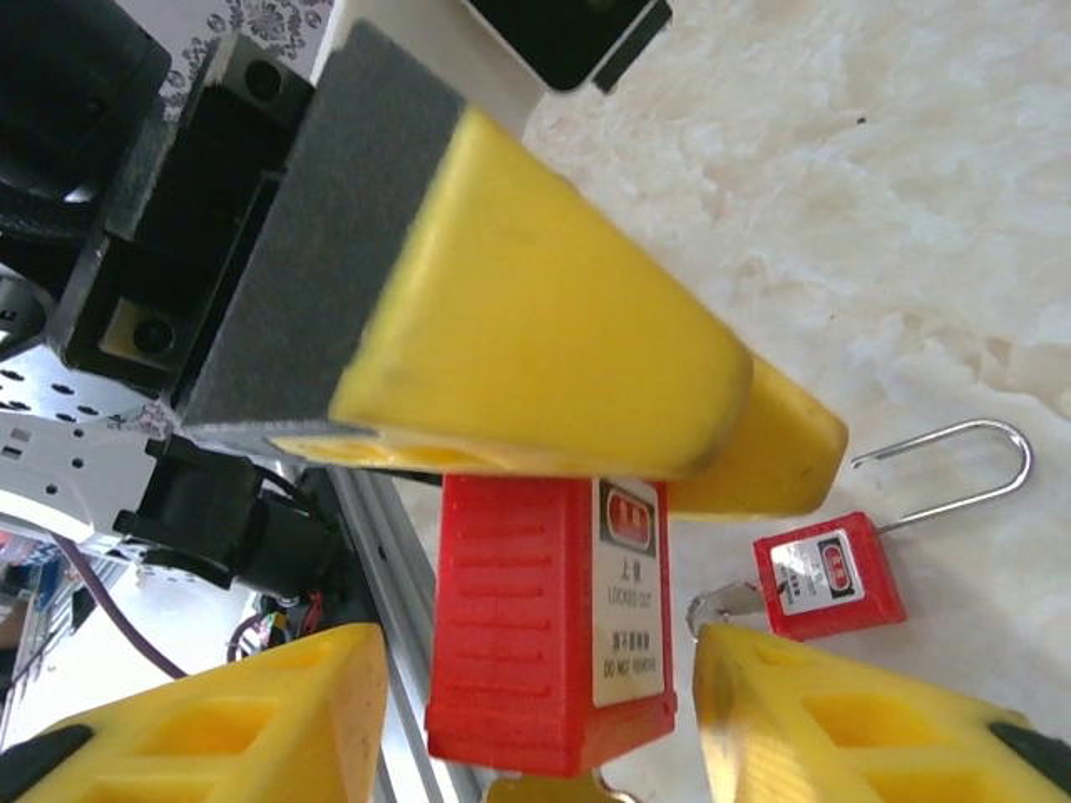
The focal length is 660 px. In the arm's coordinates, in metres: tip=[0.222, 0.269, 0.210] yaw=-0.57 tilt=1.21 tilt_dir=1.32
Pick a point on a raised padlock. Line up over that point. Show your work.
Raised padlock: pixel (549, 618)
Going straight down, the gripper lands at: (540, 657)
Offset right in the image: about 0.015 m
Offset up in the image: about -0.002 m
Image right, in the arm's axes = (cos(yaw), sin(yaw)) = (cos(-0.57), sin(-0.57)) = (0.842, -0.540)
Image up, in the arm's axes = (-sin(yaw), cos(yaw)) = (0.540, 0.842)
Move = offset right * image right + offset up * image up = 0.015 * (0.842, -0.540) + (-0.002) * (0.540, 0.842) = (0.012, -0.010) m
Target = tip + move = (0.222, 0.269) + (0.012, -0.010) = (0.234, 0.259) m
Distance to move = sqrt(0.012^2 + (-0.010)^2) = 0.016 m
Already lined up (within 0.02 m)? 0.016 < 0.02, so yes
